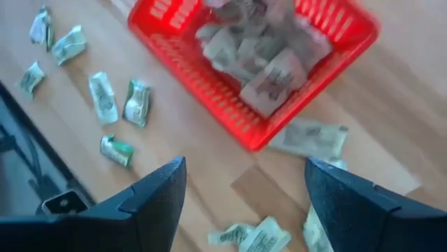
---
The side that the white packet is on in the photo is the left.
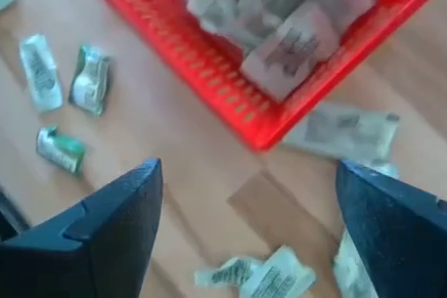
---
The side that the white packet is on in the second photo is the left.
